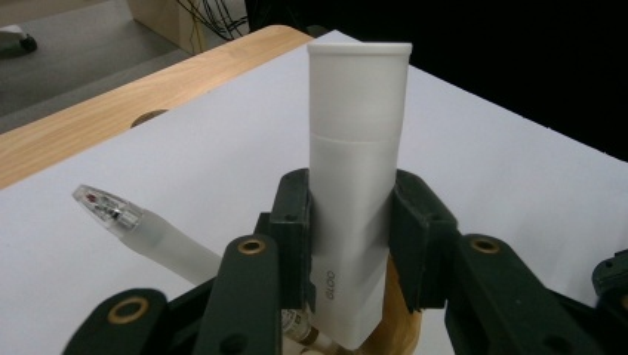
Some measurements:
From where the picture was taken, point <350, 150> is about 8.0 centimeters away.
The camera's distance to point <474, 170> is greater than its distance to the white tube located at <356, 148> by 19.1 centimeters.
From the viewpoint of this photo, point <92, 136> is 29.7 centimeters away.
Relative to point <24, 175>, point <256, 22> is further back by 105.5 centimeters.
Point <224, 30> is at a depth of 157.6 centimeters.
The camera is separated from point <608, 284> by 17.0 centimeters.
Point <608, 284> and the white tube located at <356, 148> sit about 18.3 centimeters from each other.
